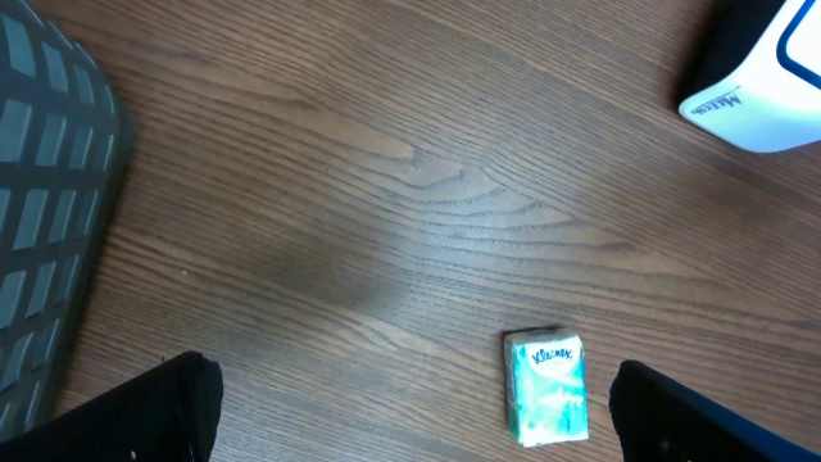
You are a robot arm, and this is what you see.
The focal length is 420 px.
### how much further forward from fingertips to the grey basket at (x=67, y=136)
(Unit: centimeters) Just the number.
11.4

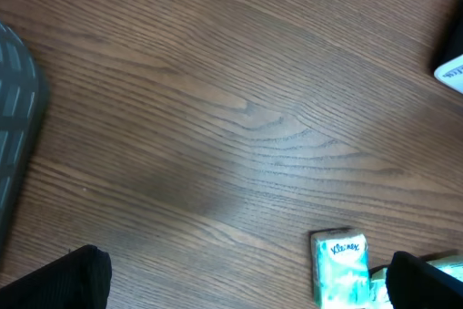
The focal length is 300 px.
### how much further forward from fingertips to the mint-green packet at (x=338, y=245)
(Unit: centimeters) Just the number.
15.0

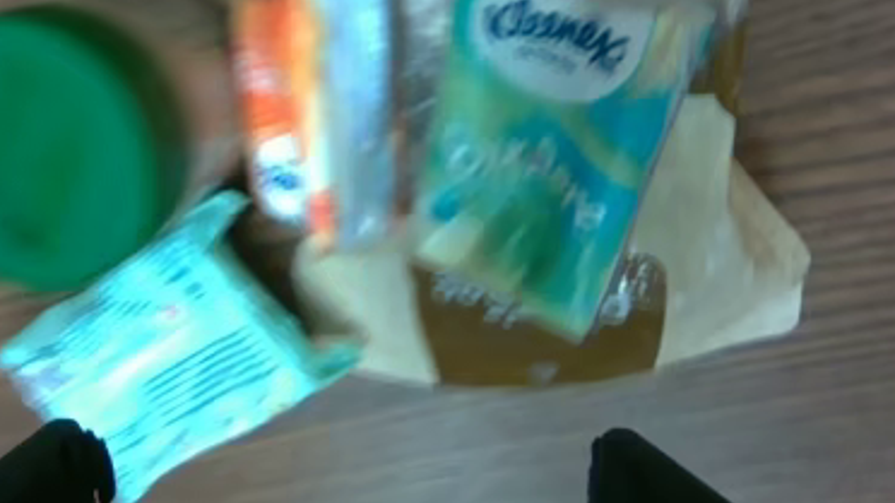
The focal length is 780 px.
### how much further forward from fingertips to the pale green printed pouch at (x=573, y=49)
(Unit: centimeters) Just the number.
8.1

